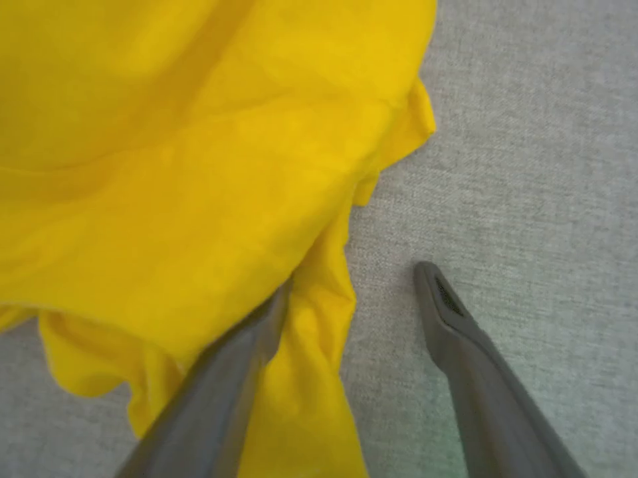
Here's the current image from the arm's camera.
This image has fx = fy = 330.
Query: Give me the depth of the spot at x=434, y=300. Answer in cm. Roughly is fine. Just the number.
Result: 9
Query: camera to the spot at x=382, y=249 distance pls
Answer in cm. Roughly is fine. Just the number.
Result: 11
Query: What's the z-distance of the spot at x=442, y=28 from the camera, in cm? Roughly is fine. Just the number.
Result: 12
Query: The spot at x=369, y=291 — depth, in cm? Roughly is fine. Just the number.
Result: 11
Query: Estimate the real-world distance between the spot at x=434, y=300 and the spot at x=505, y=435. Answer in cm. Roughly is fine. Just the number.
Result: 4
Query: From the camera, how far is the spot at x=462, y=50, in cm? Roughly is fine. Just the number.
Result: 12
Query: Of the spot at x=456, y=41 and the spot at x=505, y=435, which lies nearer to the camera?
Result: spot at x=505, y=435
Query: How far do you reckon the spot at x=382, y=249 is from the spot at x=442, y=28, in cm? Roughly is fine. Just the number.
Result: 9
